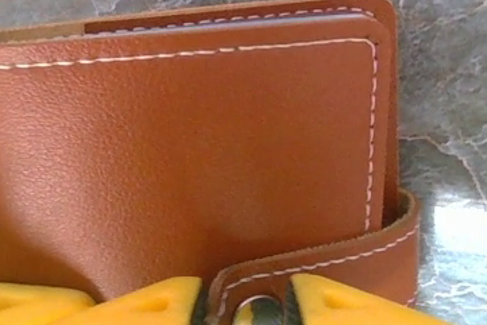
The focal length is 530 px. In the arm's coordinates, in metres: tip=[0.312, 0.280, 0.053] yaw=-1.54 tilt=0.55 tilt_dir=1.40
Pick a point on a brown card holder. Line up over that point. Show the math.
Brown card holder: at (209, 143)
Where the gripper would land: (249, 297)
Gap right in the image ≈ -0.007 m
Gap up in the image ≈ 0.028 m
Image right, in the arm's axes = (cos(yaw), sin(yaw)) = (cos(-1.54), sin(-1.54)) = (0.031, -1.000)
Image up, in the arm's axes = (-sin(yaw), cos(yaw)) = (1.000, 0.031)
Move = gap right * image right + gap up * image up = -0.007 * (0.031, -1.000) + 0.028 * (1.000, 0.031) = (0.028, 0.008) m
New position = tip + move = (0.312, 0.280) + (0.028, 0.008) = (0.340, 0.288) m
Distance to move = sqrt(0.028^2 + 0.008^2) = 0.029 m
Lined up to begin with (within 0.02 m)? 0.029 >= 0.02, so no
